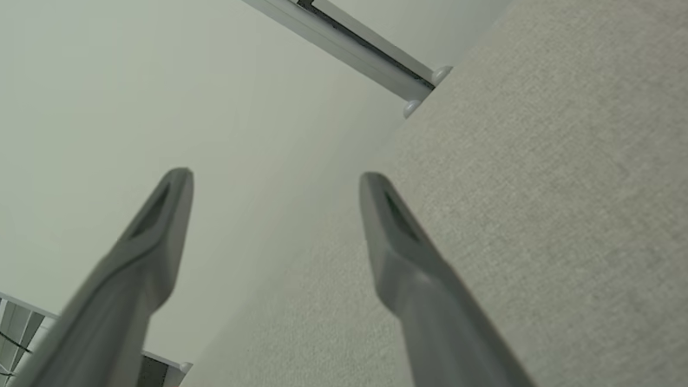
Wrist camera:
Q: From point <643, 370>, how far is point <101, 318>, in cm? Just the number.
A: 18
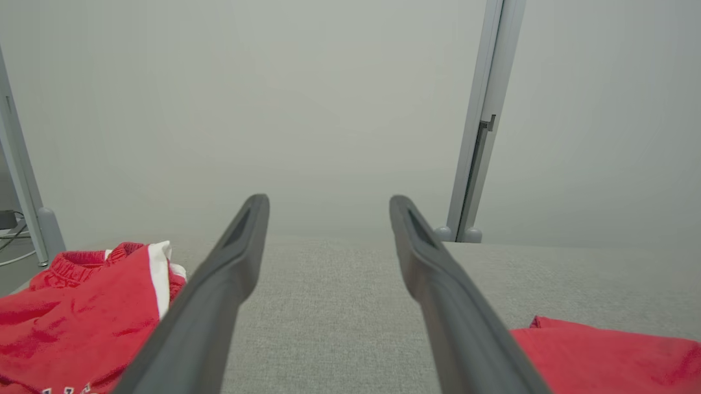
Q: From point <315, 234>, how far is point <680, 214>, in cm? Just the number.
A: 85
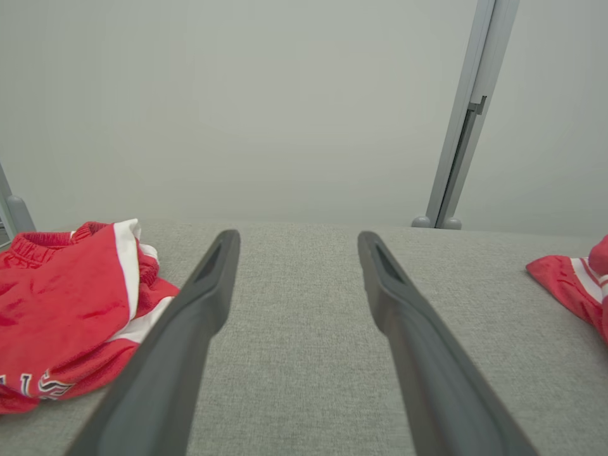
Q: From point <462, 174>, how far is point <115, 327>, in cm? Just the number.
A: 66
